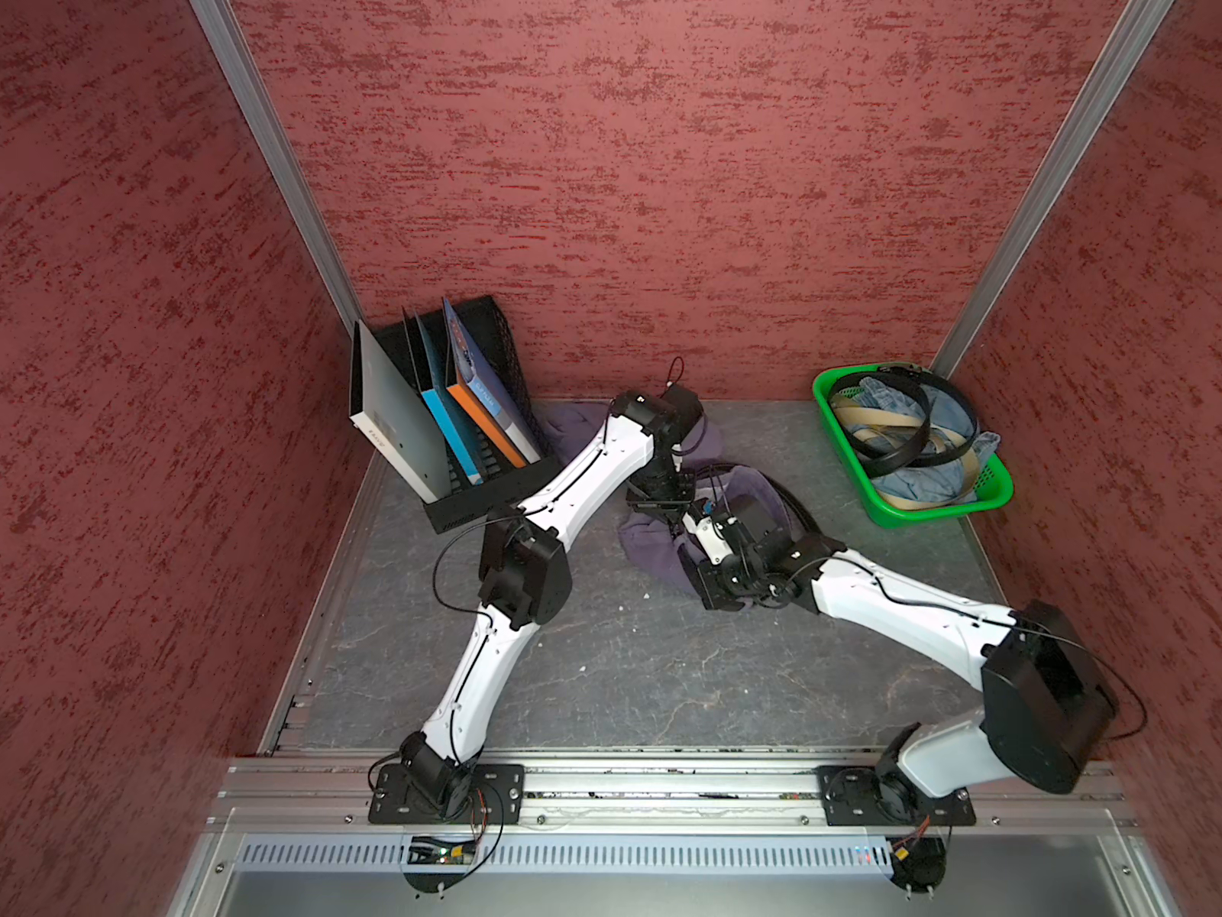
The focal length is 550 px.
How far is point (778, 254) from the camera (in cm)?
98.2
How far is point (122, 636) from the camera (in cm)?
61.4
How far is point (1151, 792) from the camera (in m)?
0.720
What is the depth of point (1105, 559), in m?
0.792
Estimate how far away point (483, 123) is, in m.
0.820
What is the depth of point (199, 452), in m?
0.715
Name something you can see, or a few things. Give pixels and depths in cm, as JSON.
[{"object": "blue denim jeans", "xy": [935, 426], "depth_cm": 103.3}, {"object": "black perforated file rack", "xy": [479, 426], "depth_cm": 91.4}, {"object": "green plastic basket", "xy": [910, 448], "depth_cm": 97.7}, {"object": "blue white folder", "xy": [495, 381], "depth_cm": 112.7}, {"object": "orange folder", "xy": [476, 416], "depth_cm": 89.4}, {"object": "tan woven belt", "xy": [848, 408], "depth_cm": 114.3}]
